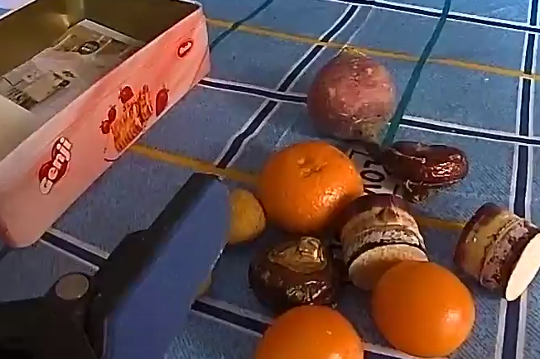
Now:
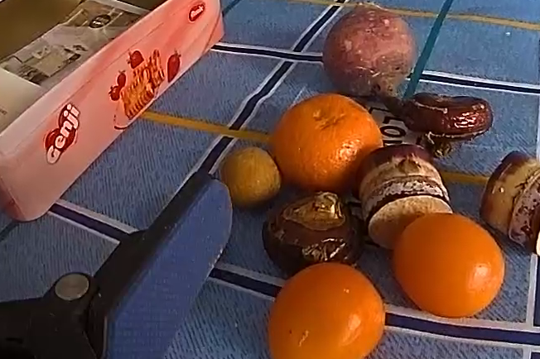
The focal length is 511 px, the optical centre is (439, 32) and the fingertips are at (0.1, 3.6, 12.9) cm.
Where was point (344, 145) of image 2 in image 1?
[326, 193]
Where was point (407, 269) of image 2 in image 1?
[384, 310]
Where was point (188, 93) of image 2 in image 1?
[175, 128]
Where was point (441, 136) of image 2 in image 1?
[419, 184]
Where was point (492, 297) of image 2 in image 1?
[463, 339]
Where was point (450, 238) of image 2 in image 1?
[425, 283]
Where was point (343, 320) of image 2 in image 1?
[324, 358]
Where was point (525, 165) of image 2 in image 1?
[498, 217]
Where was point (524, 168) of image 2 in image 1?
[497, 220]
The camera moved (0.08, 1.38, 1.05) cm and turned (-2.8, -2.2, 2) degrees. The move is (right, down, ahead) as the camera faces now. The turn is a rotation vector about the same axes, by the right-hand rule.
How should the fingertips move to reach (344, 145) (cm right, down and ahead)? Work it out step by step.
Same point in image 1: (326, 193)
Lens distortion: too large to triangulate
Depth by eye ~ 19.8 cm
Right of the camera ~ -3.8 cm
Down from the camera ~ 4.6 cm
Offset = (right, down, depth) - fingertips = (-3.8, 4.6, 19.8) - (0.1, 3.6, 12.9) = (-3.9, 1.0, 6.9) cm
Between the fingers? no
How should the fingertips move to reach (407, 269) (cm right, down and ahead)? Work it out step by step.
Same point in image 1: (384, 310)
Lens distortion: too large to triangulate
Depth by eye ~ 15.9 cm
Right of the camera ~ -1.1 cm
Down from the camera ~ 8.0 cm
Offset = (right, down, depth) - fingertips = (-1.1, 8.0, 15.9) - (0.1, 3.6, 12.9) = (-1.2, 4.4, 3.0) cm
Between the fingers? no
